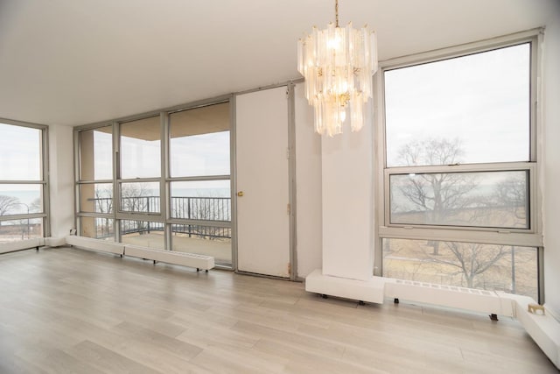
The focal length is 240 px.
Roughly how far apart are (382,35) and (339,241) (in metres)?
2.12

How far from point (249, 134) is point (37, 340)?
302 cm

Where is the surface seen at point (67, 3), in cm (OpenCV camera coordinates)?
(-162, -140, 184)

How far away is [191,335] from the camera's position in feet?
6.79

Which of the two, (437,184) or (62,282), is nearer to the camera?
(437,184)

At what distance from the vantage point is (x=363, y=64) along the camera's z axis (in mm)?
1463

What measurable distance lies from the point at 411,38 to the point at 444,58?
0.54 m

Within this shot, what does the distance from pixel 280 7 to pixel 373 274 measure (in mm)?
2839

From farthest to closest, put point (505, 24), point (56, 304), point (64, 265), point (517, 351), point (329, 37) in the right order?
point (64, 265) → point (56, 304) → point (505, 24) → point (517, 351) → point (329, 37)

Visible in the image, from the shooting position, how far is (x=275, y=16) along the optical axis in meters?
2.03

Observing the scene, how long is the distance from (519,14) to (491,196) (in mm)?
1619

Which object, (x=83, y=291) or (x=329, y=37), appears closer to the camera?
(x=329, y=37)

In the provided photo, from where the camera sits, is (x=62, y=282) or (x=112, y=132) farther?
(x=112, y=132)

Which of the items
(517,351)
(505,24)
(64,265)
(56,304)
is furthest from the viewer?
(64,265)

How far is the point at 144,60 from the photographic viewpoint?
2732mm

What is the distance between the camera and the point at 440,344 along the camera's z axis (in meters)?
1.90

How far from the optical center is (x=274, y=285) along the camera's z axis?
3146 mm

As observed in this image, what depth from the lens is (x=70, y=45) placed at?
7.88 ft

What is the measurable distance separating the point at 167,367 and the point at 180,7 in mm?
2701

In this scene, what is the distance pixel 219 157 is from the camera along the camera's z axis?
3.98 metres

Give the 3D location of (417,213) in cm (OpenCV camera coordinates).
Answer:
(156, 30, 274)

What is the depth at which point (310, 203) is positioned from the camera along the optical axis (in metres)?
3.18

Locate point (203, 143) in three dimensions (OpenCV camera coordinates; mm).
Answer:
(-1315, -752, 4145)
